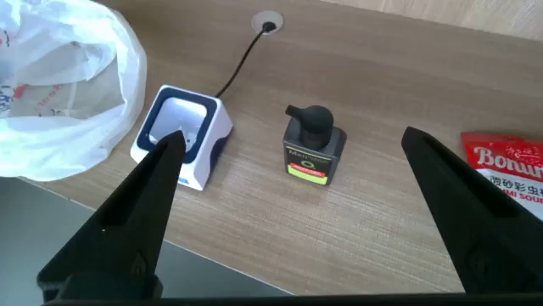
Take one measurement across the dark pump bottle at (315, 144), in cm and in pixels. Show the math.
Real span ~ 6.4 cm
Opposite edges: (283, 141), (343, 147)
Span in the image = sqrt((343 - 283)**2 + (147 - 141)**2) = 60 px
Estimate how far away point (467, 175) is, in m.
0.09
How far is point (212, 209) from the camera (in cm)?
37.0
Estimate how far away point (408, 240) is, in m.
0.34
